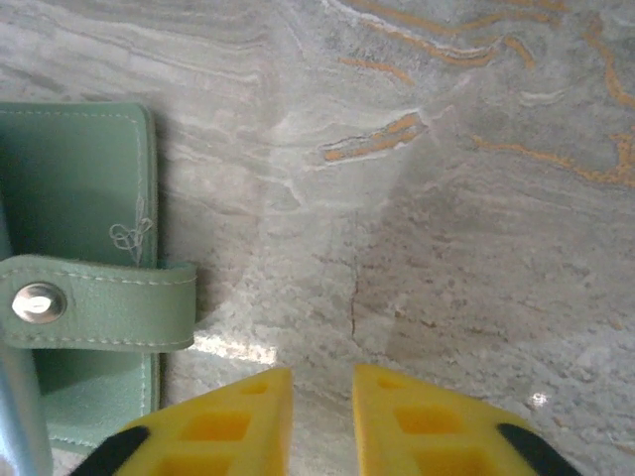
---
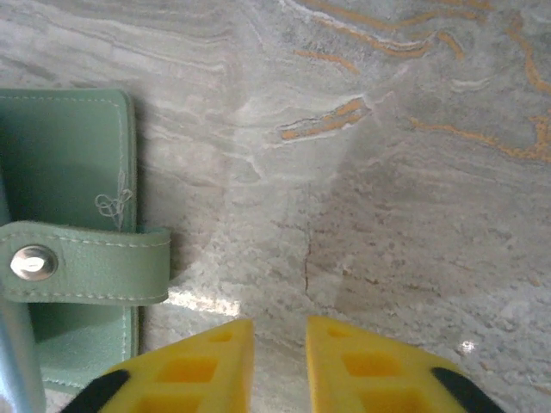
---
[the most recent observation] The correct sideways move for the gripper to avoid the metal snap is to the right.
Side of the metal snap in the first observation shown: left.
